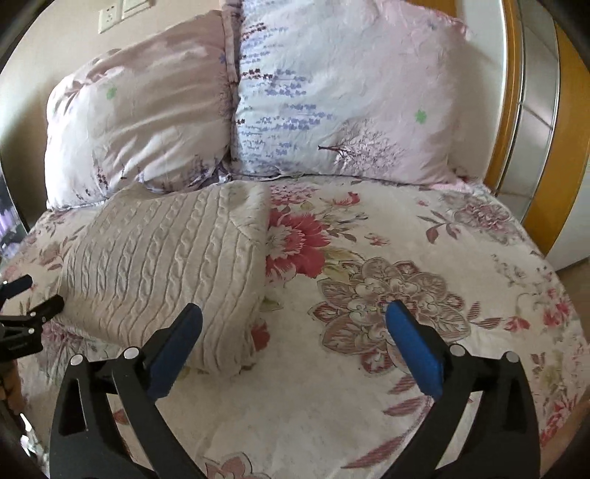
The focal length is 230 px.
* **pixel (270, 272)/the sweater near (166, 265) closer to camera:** the sweater near (166, 265)
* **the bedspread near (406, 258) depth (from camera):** 9.2 in
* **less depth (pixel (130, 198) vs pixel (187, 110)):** pixel (130, 198)
